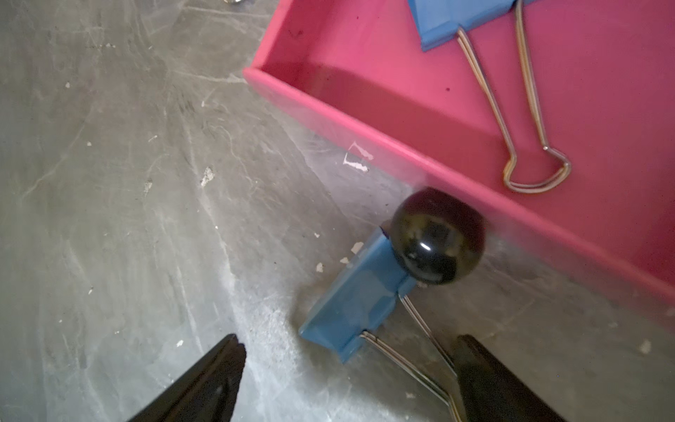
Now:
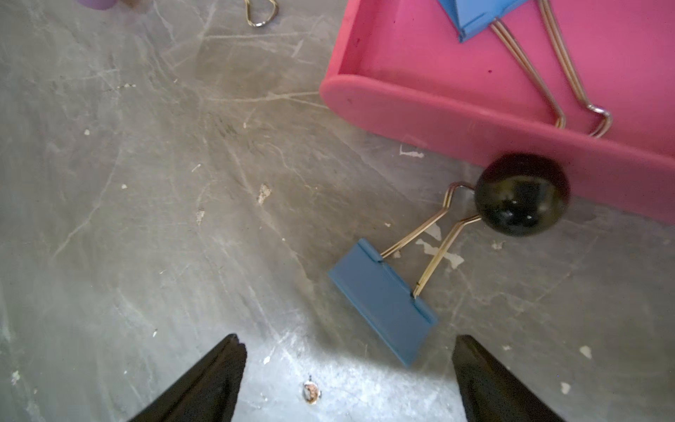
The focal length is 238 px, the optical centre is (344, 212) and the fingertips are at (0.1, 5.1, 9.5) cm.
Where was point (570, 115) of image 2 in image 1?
[523, 154]
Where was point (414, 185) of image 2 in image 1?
[351, 199]
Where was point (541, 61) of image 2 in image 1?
[505, 87]
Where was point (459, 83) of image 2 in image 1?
[413, 97]
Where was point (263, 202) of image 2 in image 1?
[205, 185]
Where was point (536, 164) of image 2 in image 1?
[445, 207]
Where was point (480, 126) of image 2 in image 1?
[393, 155]
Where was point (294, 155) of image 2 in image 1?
[241, 143]
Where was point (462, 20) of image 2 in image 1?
[422, 27]
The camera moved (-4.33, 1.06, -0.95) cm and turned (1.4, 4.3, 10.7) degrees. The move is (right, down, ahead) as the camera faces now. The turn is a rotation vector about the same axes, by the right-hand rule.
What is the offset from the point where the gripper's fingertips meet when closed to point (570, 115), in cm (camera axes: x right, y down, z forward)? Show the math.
In image 1: (523, 154)
Lens distortion: small
With the camera's turn undone = (523, 154) rotated by (-1.4, -4.3, -10.7) degrees = (483, 134)
Shift in x = 483 - 570 = -87 px
Pixels from centre = 483 - 344 = 139 px
Depth = (focal length * move right - pixels from centre * move ahead) / shift = (238 * (-4.33) - 139 * (-0.95)) / (-87) = (-1030.54 - (-132.05)) / (-87) = -898.49 / (-87) = 10.3 cm
Right of the camera ~ 9.8 cm
Down from the camera ~ -3.9 cm
From the fingertips = (right, down, depth) - fingertips = (9.8, -3.9, 10.3) - (0.1, 5.1, 9.5) = (9.7, -9.0, 0.8) cm
Would closing now pinch that exact spot? no
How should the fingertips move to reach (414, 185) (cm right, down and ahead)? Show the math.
In image 1: (351, 199)
Lens distortion: small
With the camera's turn undone = (351, 199) rotated by (-1.4, -4.3, -10.7) degrees = (331, 205)
Shift in x = 331 - 414 = -83 px
Pixels from centre = 331 - 344 = -13 px
Depth = (focal length * move right - pixels from centre * move ahead) / shift = (238 * (-4.33) - (-13) * (-0.95)) / (-83) = (-1030.54 - 12.35) / (-83) = -1042.89 / (-83) = 12.6 cm
Right of the camera = (x - centre x) * depth / focal length = (414 - 344) * 12.6 / 238 = 3.7 cm
Down from the camera = (y - centre y) * depth / focal length = (185 - 212) * 12.6 / 238 = -1.4 cm
From the fingertips = (right, down, depth) - fingertips = (3.7, -1.4, 12.6) - (0.1, 5.1, 9.5) = (3.6, -6.5, 3.1) cm
Would closing now pinch that exact spot? no
